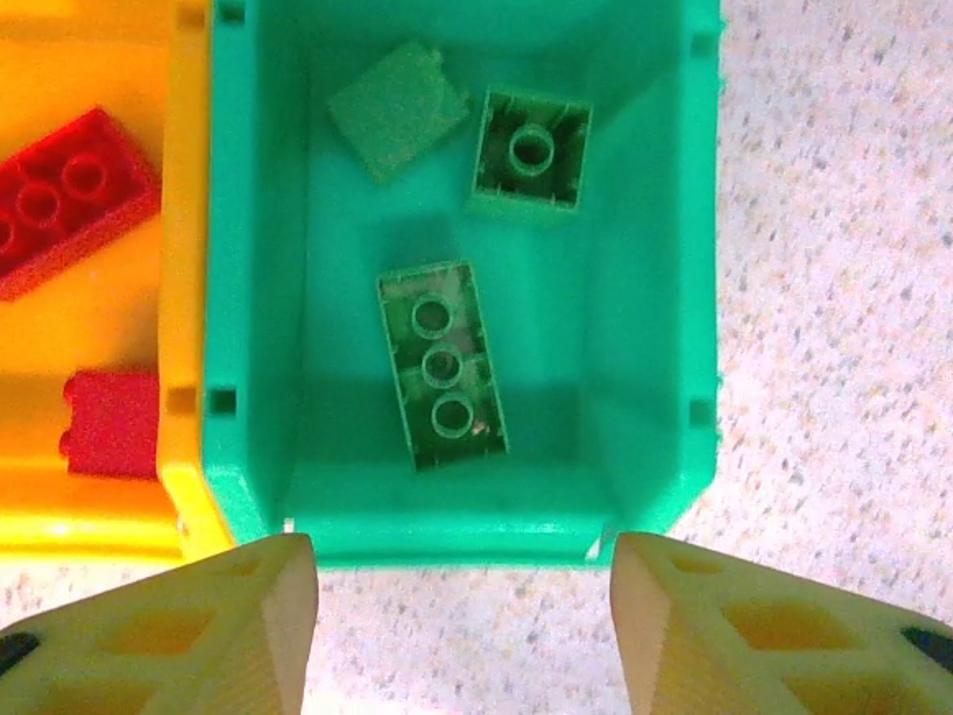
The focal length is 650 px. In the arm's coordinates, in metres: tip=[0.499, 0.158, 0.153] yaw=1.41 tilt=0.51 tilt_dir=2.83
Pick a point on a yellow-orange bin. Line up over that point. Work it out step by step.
Yellow-orange bin: at (174, 175)
Going straight down, the gripper lands at: (432, 450)
Gap right in the image ≈ -0.061 m
Gap up in the image ≈ 0.072 m
Image right, in the arm's axes = (cos(yaw), sin(yaw)) = (cos(1.41), sin(1.41)) = (0.160, 0.987)
Image up, in the arm's axes = (-sin(yaw), cos(yaw)) = (-0.987, 0.160)
Move = gap right · image right + gap up · image up = -0.061 · (0.160, 0.987) + 0.072 · (-0.987, 0.160) = (-0.081, -0.049) m
Goal = tip + move = (0.499, 0.158) + (-0.081, -0.049) = (0.418, 0.109) m
Distance to move = √((-0.081)² + (-0.049)²) = 0.095 m
Lined up before moving (within 0.02 m)? 0.095 ≥ 0.02, so no
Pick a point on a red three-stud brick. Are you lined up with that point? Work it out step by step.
Red three-stud brick: at (41, 204)
Going straight down, the gripper lands at: (432, 450)
Gap right in the image ≈ -0.121 m
Gap up in the image ≈ 0.079 m
Image right, in the arm's axes = (cos(yaw), sin(yaw)) = (cos(1.41), sin(1.41)) = (0.160, 0.987)
Image up, in the arm's axes = (-sin(yaw), cos(yaw)) = (-0.987, 0.160)
Move = gap right · image right + gap up · image up = -0.121 · (0.160, 0.987) + 0.079 · (-0.987, 0.160) = (-0.097, -0.107) m
Goal = tip + move = (0.499, 0.158) + (-0.097, -0.107) = (0.402, 0.051) m
Distance to move = √((-0.097)² + (-0.107)²) = 0.144 m
Lined up (within 0.02 m)? 0.144 ≥ 0.02, so no
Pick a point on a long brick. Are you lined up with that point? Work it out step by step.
Long brick: at (441, 360)
Going straight down, the gripper lands at: (432, 450)
Gap right in the image ≈ 0.003 m
Gap up in the image ≈ 0.029 m
Image right, in the arm's axes = (cos(yaw), sin(yaw)) = (cos(1.41), sin(1.41)) = (0.160, 0.987)
Image up, in the arm's axes = (-sin(yaw), cos(yaw)) = (-0.987, 0.160)
Move = gap right · image right + gap up · image up = 0.003 · (0.160, 0.987) + 0.029 · (-0.987, 0.160) = (-0.028, 0.008) m
Goal = tip + move = (0.499, 0.158) + (-0.028, 0.008) = (0.471, 0.166) m
Distance to move = √((-0.028)² + 0.008²) = 0.029 m
Lined up (within 0.02 m)? 0.029 ≥ 0.02, so no
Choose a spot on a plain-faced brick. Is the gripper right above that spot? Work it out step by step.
Plain-faced brick: at (401, 110)
Going straight down, the gripper lands at: (432, 450)
Gap right in the image ≈ -0.010 m
Gap up in the image ≈ 0.110 m
Image right, in the arm's axes = (cos(yaw), sin(yaw)) = (cos(1.41), sin(1.41)) = (0.160, 0.987)
Image up, in the arm's axes = (-sin(yaw), cos(yaw)) = (-0.987, 0.160)
Move = gap right · image right + gap up · image up = -0.010 · (0.160, 0.987) + 0.110 · (-0.987, 0.160) = (-0.110, 0.008) m
Goal = tip + move = (0.499, 0.158) + (-0.110, 0.008) = (0.389, 0.166) m
Distance to move = √((-0.110)² + 0.008²) = 0.110 m
Lined up (within 0.02 m)? 0.110 ≥ 0.02, so no
